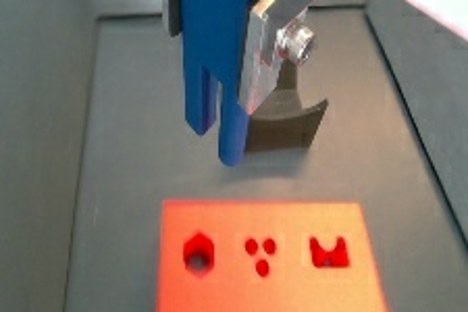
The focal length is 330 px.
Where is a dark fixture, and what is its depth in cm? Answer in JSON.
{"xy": [290, 125], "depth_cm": 43.5}
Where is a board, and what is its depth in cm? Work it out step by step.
Pixel: (269, 292)
Opposite edges: (157, 291), (381, 291)
Apparent span = 381 - 157 = 224 px
Actual span ≈ 23.2 cm
Depth = focal length × actual span / apparent span = 330 × 23.2 / 224 = 34.2 cm
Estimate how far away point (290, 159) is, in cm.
46.2
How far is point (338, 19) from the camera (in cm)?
60.2
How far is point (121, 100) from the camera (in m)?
0.502
